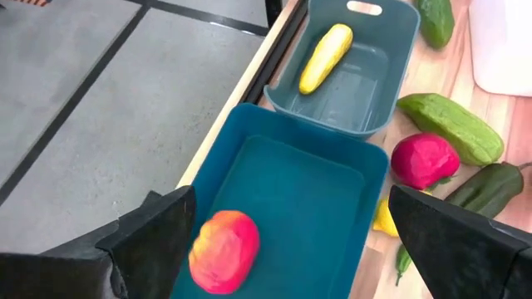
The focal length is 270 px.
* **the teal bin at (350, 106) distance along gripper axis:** 28.1 cm
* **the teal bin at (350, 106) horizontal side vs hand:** right
